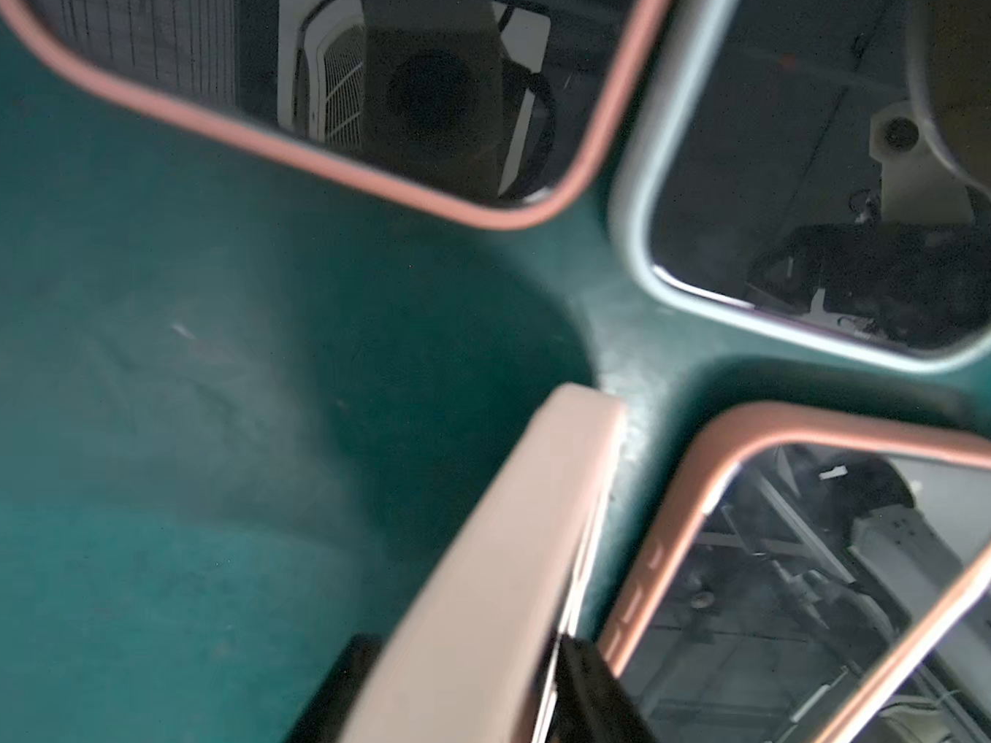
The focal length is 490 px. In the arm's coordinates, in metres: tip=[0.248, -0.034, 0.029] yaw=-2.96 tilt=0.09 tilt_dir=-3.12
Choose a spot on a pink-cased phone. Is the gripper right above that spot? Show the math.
Pink-cased phone: pixel (750, 429)
Going straight down, the gripper lands at: (463, 574)
Offset right in the picture ≈ 0.055 m
Offset up in the picture ≈ 0.039 m
Picture right, in the arm's axes = (cos(yaw), sin(yaw)) = (cos(-2.96), sin(-2.96)) = (-0.984, -0.181)
Picture up, in the arm's axes = (-sin(yaw), cos(yaw)) = (0.181, -0.984)
Move = offset right × picture right + offset up × picture up = 0.055 × (-0.984, -0.181) + 0.039 × (0.181, -0.984) = (-0.047, -0.048) m
New position = tip + move = (0.248, -0.034) + (-0.047, -0.048) = (0.201, -0.082) m
Distance to move = √((-0.047)² + (-0.048)²) = 0.067 m
Lined up (within 0.02 m)? 0.067 ≥ 0.02, so no
